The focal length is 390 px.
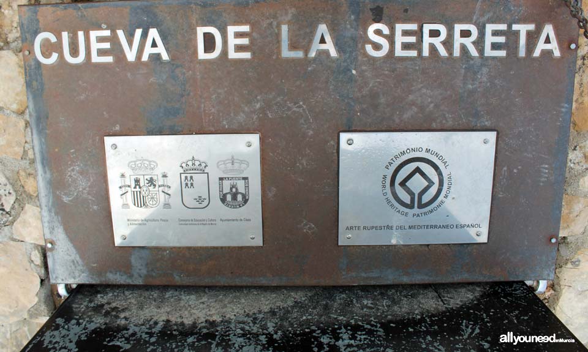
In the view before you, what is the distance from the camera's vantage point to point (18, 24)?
0.95 meters

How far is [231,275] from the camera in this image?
96 cm

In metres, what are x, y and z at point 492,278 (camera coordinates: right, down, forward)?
(0.49, 0.25, 0.96)

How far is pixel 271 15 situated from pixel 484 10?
18.4 inches

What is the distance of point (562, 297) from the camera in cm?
107

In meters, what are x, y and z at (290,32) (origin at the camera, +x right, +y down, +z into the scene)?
(-0.01, -0.32, 0.86)

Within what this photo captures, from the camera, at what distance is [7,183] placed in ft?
3.34

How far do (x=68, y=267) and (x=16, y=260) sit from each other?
8.1 inches

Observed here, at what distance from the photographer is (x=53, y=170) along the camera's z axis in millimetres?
923

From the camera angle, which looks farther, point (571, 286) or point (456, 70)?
point (571, 286)

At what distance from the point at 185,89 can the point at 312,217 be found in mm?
416

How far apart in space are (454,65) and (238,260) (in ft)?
2.22

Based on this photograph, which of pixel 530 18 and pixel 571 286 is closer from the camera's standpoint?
pixel 530 18

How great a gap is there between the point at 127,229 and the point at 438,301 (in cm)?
76

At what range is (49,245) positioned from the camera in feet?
3.14

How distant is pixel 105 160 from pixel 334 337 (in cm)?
65

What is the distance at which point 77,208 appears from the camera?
937mm

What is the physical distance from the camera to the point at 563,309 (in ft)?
3.52

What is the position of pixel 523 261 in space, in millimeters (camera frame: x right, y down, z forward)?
(562, 210, 953)

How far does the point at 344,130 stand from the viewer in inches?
35.1
